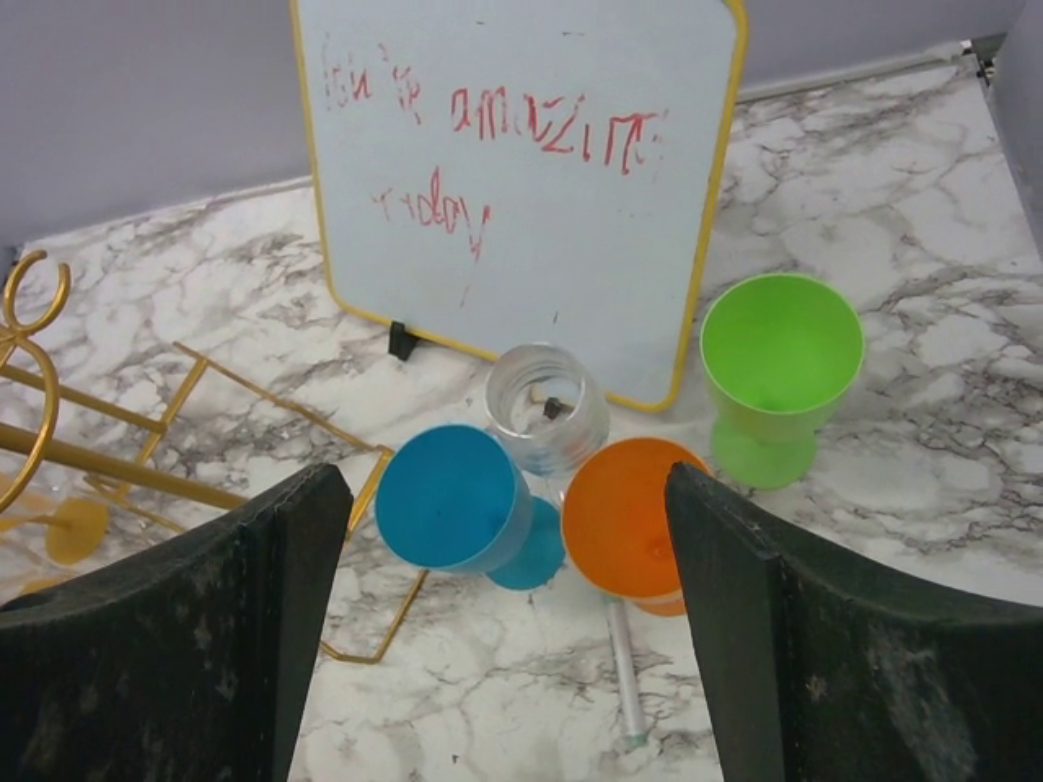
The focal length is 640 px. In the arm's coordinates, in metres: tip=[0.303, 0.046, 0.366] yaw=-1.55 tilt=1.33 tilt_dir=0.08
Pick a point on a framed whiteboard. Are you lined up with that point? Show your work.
Framed whiteboard: pixel (519, 153)
Going straight down, the gripper lands at: (619, 595)
Gap right in the picture ~ -0.047 m
Gap up in the picture ~ 0.299 m
Picture right, in the arm's axes = (cos(yaw), sin(yaw)) = (cos(-1.55), sin(-1.55)) = (0.021, -1.000)
Picture up, in the arm's axes = (-sin(yaw), cos(yaw)) = (1.000, 0.021)
Move = gap right * picture right + gap up * picture up = -0.047 * (0.021, -1.000) + 0.299 * (1.000, 0.021) = (0.298, 0.053) m
New position = tip + move = (0.303, 0.046) + (0.298, 0.053) = (0.601, 0.099) m
Length of the move = sqrt(0.298**2 + 0.053**2) = 0.303 m
Lined up (within 0.02 m)? 0.303 >= 0.02, so no
